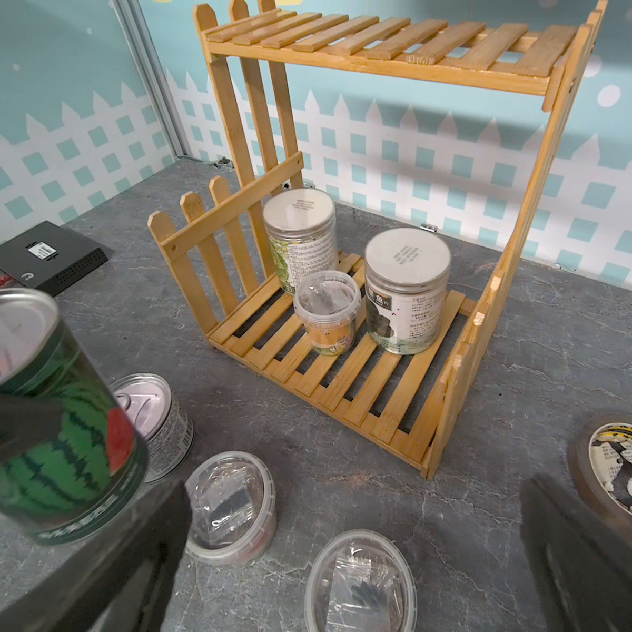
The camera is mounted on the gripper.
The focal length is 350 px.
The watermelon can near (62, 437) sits 16.7 centimeters from the gripper's fingertips.
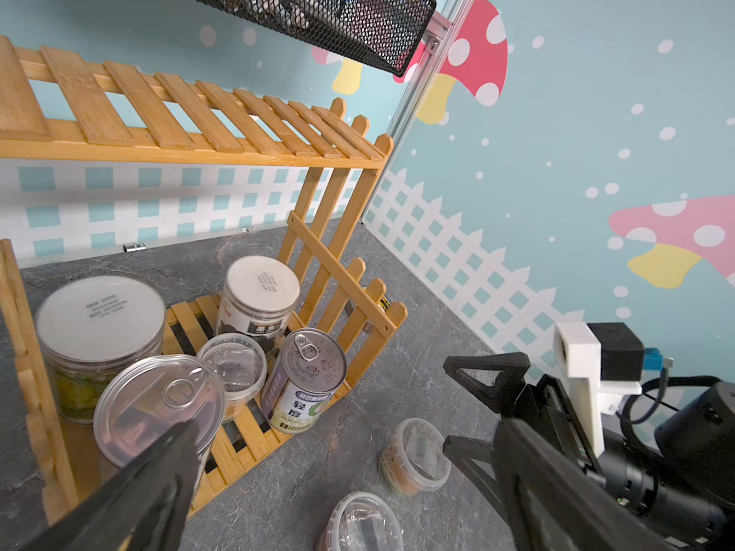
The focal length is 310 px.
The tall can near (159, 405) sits 16.7 centimeters from the gripper's fingertips.
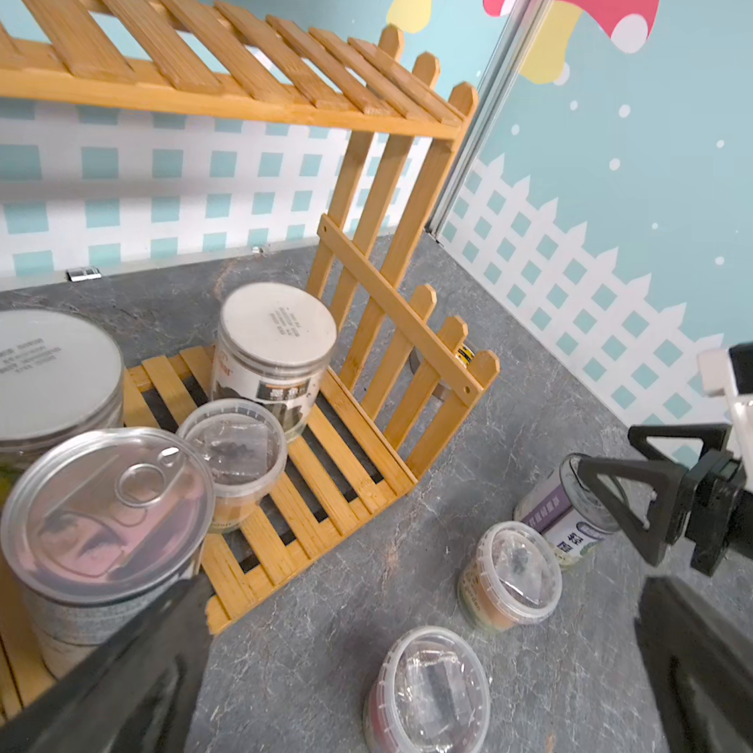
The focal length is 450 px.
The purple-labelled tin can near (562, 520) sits 34.4 centimeters from the gripper's fingertips.
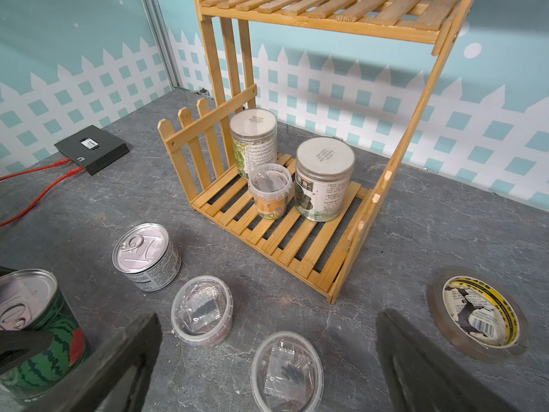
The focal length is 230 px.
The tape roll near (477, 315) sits 33.6 centimeters from the gripper's fingertips.
